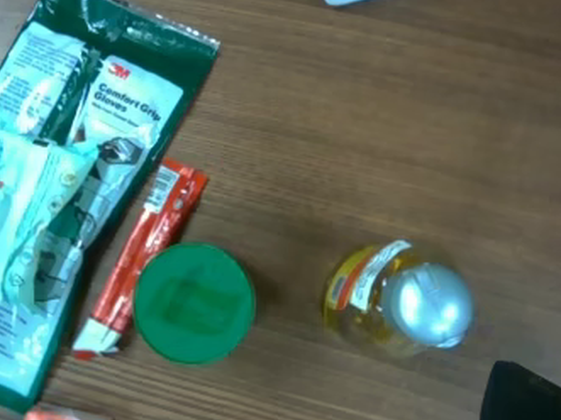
If you flipped this picture across its vertical axis, on which side of the yellow bottle @ (399, 298) would the green lid be: left or right?
Right.

If someone said the yellow bottle @ (399, 298) is to the right of the green lid in this photo, would they be right?
Yes.

